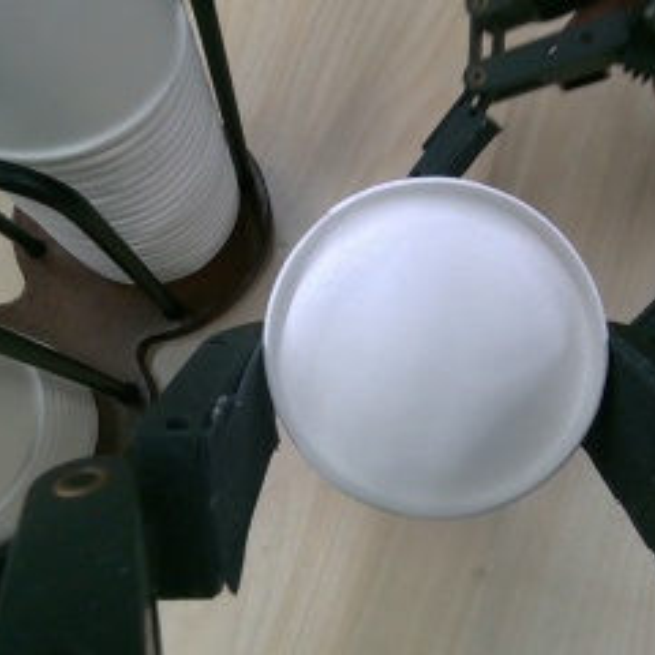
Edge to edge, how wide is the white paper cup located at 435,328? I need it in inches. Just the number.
2.0

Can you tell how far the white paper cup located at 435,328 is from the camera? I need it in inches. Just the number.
3.6

